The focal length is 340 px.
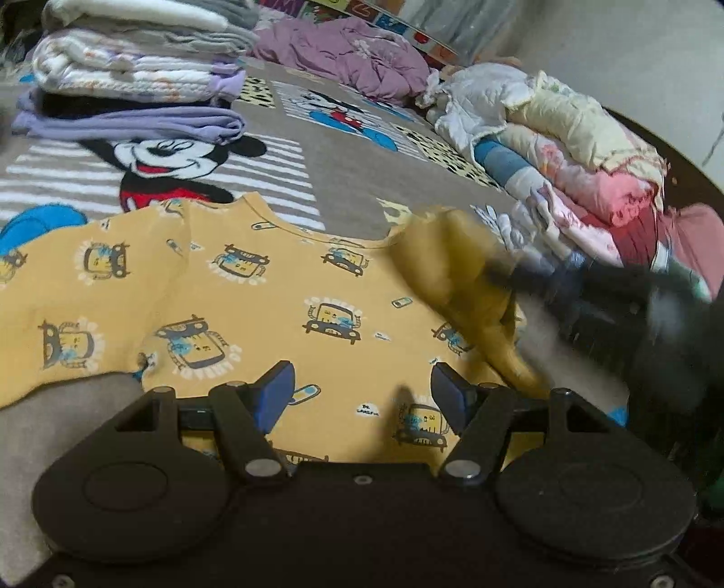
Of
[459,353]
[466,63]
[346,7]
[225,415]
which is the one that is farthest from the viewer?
[466,63]

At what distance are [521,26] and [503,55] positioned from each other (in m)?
0.25

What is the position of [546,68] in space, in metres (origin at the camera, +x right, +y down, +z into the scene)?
(0.958, -1.173, 1.286)

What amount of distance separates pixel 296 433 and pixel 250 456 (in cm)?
7.5

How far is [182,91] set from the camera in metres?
0.26

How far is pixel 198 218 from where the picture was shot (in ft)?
0.66

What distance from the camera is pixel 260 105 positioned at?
0.48 metres

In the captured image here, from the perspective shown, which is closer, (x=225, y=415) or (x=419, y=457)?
(x=225, y=415)

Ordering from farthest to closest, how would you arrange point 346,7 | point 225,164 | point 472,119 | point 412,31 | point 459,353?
point 412,31
point 346,7
point 472,119
point 225,164
point 459,353

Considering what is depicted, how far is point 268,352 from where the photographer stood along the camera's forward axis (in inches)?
6.21

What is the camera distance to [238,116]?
1.002 feet

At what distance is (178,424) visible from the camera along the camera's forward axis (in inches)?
2.86

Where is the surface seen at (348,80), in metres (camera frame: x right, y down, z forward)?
(-0.059, -0.798, 1.092)

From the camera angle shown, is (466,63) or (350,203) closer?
(350,203)

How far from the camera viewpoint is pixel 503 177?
0.83 metres

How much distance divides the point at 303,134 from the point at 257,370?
0.39m

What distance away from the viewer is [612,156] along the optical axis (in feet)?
1.96

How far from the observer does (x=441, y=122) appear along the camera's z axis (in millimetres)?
1027

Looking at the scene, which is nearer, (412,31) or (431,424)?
(431,424)

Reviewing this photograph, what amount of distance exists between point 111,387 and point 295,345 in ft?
0.31

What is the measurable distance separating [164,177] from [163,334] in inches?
6.24

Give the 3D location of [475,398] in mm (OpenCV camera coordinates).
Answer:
(37, 35, 103)

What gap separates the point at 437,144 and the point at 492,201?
33.8 centimetres
